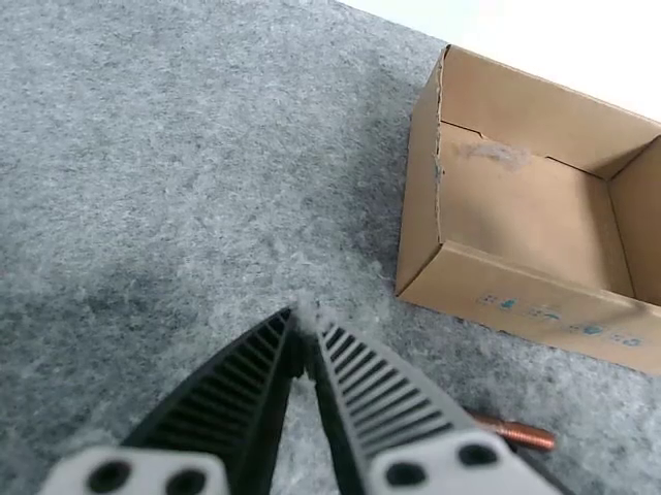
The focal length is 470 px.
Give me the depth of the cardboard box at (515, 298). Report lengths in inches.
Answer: about 8.3 in
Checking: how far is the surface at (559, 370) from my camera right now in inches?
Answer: about 9.1 in
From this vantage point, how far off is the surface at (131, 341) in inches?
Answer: about 7.3 in
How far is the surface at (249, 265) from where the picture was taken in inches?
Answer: about 8.5 in
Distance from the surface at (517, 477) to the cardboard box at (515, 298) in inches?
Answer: about 6.1 in
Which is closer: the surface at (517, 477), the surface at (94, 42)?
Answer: the surface at (517, 477)
